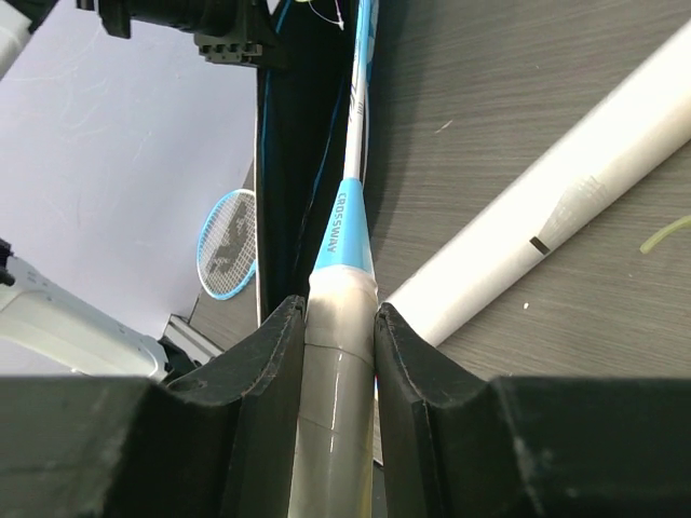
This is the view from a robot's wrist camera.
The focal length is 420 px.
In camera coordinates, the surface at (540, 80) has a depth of 0.43m.
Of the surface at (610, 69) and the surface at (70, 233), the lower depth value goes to the surface at (610, 69).
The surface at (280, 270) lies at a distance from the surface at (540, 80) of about 0.34m.
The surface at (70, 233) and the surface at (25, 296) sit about 0.38m from each other.
